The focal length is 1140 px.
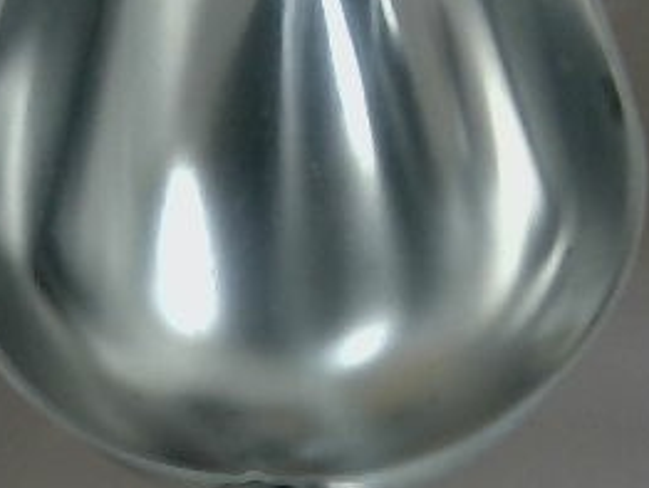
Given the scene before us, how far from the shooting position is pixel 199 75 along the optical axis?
0.156 m

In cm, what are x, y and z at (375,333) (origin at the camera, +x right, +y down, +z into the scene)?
(0.6, 1.1, 14.4)

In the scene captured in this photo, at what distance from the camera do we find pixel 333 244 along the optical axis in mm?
148

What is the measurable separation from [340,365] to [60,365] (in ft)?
0.118

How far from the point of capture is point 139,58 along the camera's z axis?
158 mm

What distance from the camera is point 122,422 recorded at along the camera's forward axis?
0.138 metres

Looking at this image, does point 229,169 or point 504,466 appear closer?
point 229,169

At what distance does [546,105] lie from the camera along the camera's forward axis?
164 millimetres

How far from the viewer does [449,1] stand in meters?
0.166

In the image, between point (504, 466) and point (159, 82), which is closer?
point (159, 82)

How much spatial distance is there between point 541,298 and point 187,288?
4.6 cm

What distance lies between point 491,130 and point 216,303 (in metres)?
0.045

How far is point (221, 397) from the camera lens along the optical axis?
0.137 m

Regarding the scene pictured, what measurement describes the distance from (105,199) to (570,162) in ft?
0.210

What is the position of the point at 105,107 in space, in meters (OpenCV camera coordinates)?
(-0.030, -0.019, 0.156)

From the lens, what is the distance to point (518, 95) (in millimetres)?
163

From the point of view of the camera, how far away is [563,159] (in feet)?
0.530

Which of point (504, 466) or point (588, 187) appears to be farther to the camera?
point (504, 466)

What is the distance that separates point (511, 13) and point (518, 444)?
27.7 centimetres

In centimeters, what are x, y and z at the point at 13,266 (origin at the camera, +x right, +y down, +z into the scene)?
(-4.1, 0.3, 15.0)
